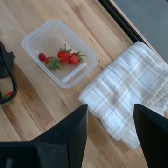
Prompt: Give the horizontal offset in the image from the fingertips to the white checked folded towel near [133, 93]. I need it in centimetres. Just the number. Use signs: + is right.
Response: +8.0

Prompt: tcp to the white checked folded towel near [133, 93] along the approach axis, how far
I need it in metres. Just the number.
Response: 0.274

